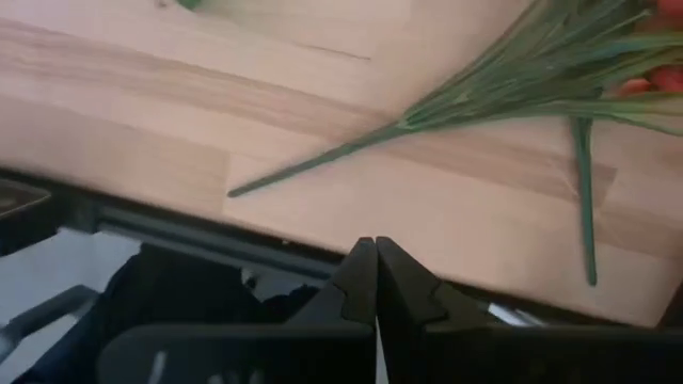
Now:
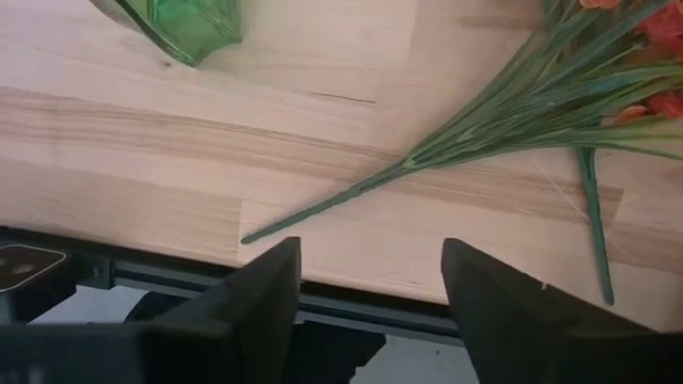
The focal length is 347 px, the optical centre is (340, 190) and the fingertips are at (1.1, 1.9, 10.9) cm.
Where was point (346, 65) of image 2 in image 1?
[345, 18]
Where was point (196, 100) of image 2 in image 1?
[191, 45]
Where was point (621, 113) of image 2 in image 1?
[622, 86]
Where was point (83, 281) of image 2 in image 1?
[66, 223]
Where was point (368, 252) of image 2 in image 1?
[354, 215]
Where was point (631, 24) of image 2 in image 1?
out of view
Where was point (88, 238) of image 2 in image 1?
[73, 181]
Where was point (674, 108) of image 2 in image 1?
[677, 82]
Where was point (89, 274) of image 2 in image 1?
[72, 216]
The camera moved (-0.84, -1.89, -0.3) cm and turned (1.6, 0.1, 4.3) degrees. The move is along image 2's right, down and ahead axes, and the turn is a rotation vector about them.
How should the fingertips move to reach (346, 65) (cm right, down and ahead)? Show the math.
Match in image 1: (345, 18)
Lens distortion: small
Corrected for the turn = (345, 18) rotated by (-1.6, -0.1, -4.3) degrees = (332, 30)
Shift in y = 30 - 65 = -35 px
Pixels from centre = 30 - 190 = -160 px
Depth = (focal length × move down - pixels from centre × move ahead) / shift = (347 × (-1.89) - (-160) × (-0.3)) / (-35) = (-655.83 - 48) / (-35) = -703.83 / (-35) = 20.1 cm
Right of the camera = (x - centre x) × depth / focal length = (346 - 340) × 20.1 / 347 = 0.3 cm
Down from the camera = (y - centre y) × depth / focal length = (65 - 190) × 20.1 / 347 = -7.2 cm
From the fingertips = (right, down, depth) - fingertips = (0.3, -7.2, 20.1) - (1.1, 1.9, 10.9) = (-0.8, -9.1, 9.2) cm
Between the fingers? no
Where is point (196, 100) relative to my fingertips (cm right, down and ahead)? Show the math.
Match in image 1: (191, 45)
Lens distortion: small
Corrected for the turn = (191, 45) rotated by (-1.6, -0.1, -4.3) degrees = (182, 68)
Shift in y = 68 - 100 = -32 px
Pixels from centre = 68 - 190 = -122 px
Depth = (focal length × move down - pixels from centre × move ahead) / shift = (347 × (-1.89) - (-122) × (-0.3)) / (-32) = (-655.83 - 36.6) / (-32) = -692.43 / (-32) = 21.6 cm
Right of the camera = (x - centre x) × depth / focal length = (196 - 340) × 21.6 / 347 = -9.0 cm
Down from the camera = (y - centre y) × depth / focal length = (100 - 190) × 21.6 / 347 = -5.6 cm
From the fingertips = (right, down, depth) - fingertips = (-9.0, -5.6, 21.6) - (1.1, 1.9, 10.9) = (-10.1, -7.5, 10.7) cm
Between the fingers? no
